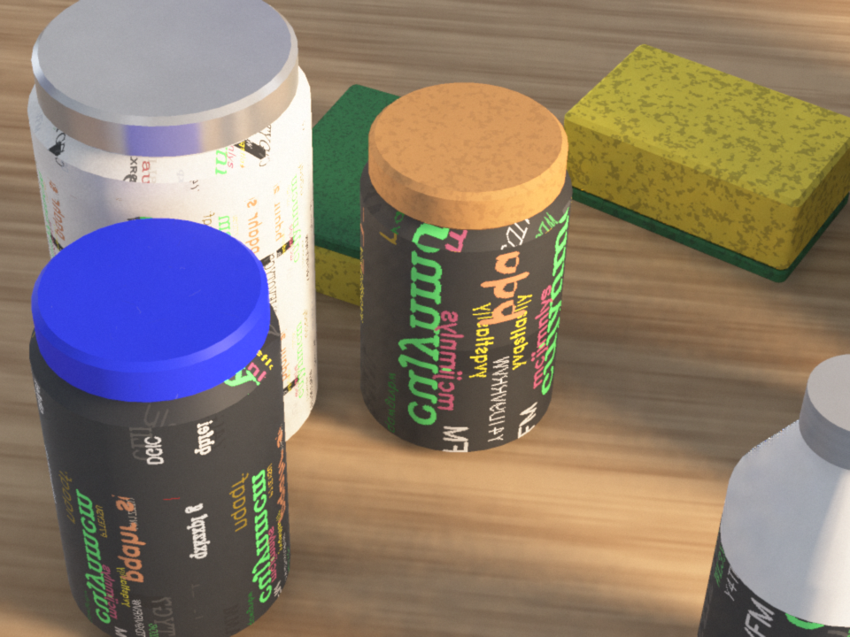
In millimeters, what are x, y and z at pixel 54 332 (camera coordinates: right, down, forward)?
(-101, 4, 470)

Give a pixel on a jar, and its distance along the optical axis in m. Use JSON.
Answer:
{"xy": [164, 427], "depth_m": 0.473}

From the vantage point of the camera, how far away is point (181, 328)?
1.550ft

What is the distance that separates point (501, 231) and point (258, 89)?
0.296ft

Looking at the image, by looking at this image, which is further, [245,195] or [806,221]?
[806,221]

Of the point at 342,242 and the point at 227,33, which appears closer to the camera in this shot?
the point at 227,33

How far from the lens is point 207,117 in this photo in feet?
1.65

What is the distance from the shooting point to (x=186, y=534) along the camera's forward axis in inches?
19.80

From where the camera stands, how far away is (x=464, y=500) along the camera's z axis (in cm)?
59.5

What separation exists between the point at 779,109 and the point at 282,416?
290 mm

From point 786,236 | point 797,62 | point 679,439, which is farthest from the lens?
point 797,62

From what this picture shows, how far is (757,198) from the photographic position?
0.67 meters

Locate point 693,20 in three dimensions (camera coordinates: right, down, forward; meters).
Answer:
(0.129, -0.144, 0.831)

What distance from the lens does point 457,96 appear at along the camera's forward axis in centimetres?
57.2

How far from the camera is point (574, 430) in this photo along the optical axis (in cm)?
62.1

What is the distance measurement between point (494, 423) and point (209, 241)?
0.14 metres

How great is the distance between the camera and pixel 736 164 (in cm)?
67.6

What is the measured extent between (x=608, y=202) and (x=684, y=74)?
0.210ft
